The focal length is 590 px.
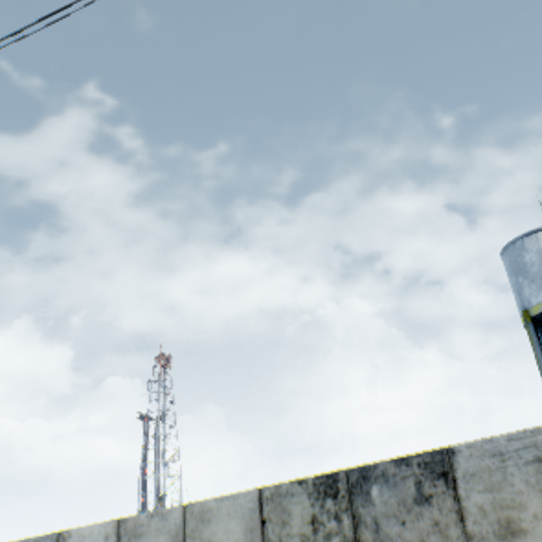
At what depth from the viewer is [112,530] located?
9.06 metres

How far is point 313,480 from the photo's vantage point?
24.0 feet

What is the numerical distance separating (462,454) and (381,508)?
3.54 ft

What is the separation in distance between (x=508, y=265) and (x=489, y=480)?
2036 centimetres

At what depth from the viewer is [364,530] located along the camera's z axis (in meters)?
6.80

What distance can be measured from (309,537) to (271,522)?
55 cm

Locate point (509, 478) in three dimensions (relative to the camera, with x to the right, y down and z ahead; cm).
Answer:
(238, 197, 598)

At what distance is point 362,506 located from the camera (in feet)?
22.5

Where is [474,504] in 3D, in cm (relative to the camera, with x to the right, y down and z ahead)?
(207, 224, 614)

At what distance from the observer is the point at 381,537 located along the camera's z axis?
6.67 meters

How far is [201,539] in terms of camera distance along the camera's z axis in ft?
26.6

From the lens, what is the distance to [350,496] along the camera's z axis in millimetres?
6988

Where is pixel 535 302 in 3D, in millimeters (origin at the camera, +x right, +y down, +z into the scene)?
(10648, 1125, 22959)

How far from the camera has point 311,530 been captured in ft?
23.6

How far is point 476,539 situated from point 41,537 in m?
6.66

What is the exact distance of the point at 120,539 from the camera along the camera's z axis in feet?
29.3
